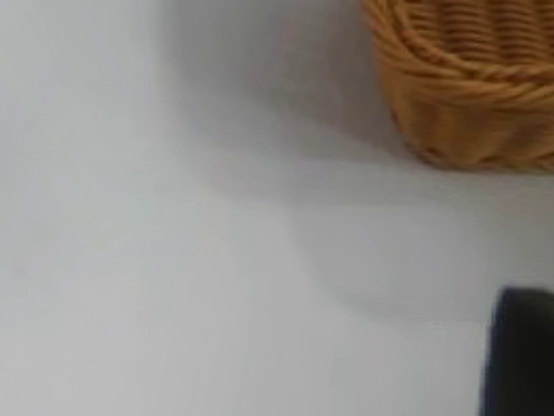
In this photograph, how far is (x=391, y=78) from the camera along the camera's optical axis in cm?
41.4

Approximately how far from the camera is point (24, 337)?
40.3cm

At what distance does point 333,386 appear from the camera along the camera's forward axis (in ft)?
1.347

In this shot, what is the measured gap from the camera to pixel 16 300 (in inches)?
16.21

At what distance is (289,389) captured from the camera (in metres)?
0.408

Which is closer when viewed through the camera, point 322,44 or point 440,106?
point 440,106

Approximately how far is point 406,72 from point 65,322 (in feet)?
0.501

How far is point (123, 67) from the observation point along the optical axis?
19.11 inches

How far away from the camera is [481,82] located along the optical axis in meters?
0.385

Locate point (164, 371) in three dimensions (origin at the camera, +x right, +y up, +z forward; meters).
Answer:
(-0.041, -0.059, 0.404)

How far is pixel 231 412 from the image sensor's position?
39.9 cm

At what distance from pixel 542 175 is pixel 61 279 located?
20.4 cm

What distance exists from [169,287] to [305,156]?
87mm

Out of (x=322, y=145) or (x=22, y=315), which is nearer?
(x=22, y=315)

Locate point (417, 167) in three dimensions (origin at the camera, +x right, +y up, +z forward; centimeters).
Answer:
(5.8, 1.7, 47.4)

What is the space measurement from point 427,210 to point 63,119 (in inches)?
6.11

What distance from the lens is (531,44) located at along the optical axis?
1.624 feet

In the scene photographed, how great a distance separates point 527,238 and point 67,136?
19.0 centimetres

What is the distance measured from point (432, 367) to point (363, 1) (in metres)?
0.136

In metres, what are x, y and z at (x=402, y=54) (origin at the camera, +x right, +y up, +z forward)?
(0.043, 0.053, 0.393)

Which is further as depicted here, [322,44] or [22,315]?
[322,44]
